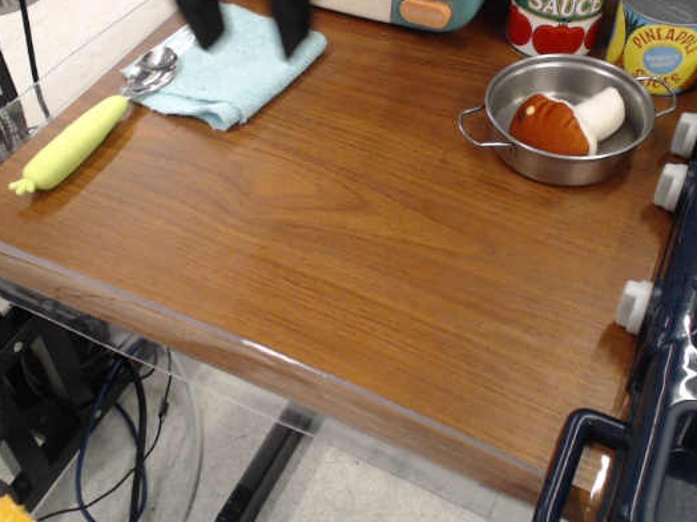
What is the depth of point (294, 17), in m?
0.439
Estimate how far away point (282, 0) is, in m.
0.432
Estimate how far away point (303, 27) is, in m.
0.467
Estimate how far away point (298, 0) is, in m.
0.437
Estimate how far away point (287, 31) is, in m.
0.448
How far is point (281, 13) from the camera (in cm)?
44.0
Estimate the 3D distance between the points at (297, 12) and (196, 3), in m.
0.067
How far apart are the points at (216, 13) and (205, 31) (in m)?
0.014
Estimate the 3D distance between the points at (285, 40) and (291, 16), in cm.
1.9
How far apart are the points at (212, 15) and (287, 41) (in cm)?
5.9
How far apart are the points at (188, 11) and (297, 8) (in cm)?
7.2
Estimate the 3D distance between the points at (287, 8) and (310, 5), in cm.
2.7
